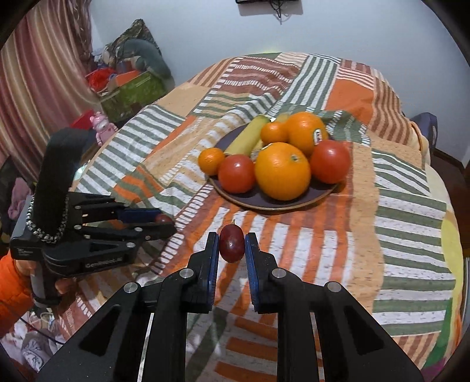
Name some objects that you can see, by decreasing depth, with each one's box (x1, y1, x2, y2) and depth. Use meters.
1. green box: [100, 72, 166, 123], 1.122 m
2. pink plush toy: [90, 112, 118, 147], 0.748 m
3. green banana: [224, 115, 270, 156], 0.243 m
4. large orange: [198, 148, 225, 176], 0.224 m
5. dark round plate: [209, 125, 336, 212], 0.209 m
6. red tomato: [218, 154, 256, 194], 0.199 m
7. large orange: [260, 121, 288, 145], 0.198 m
8. large orange: [284, 111, 328, 157], 0.195 m
9. large orange: [255, 143, 311, 201], 0.172 m
10. red tomato: [310, 140, 352, 184], 0.164 m

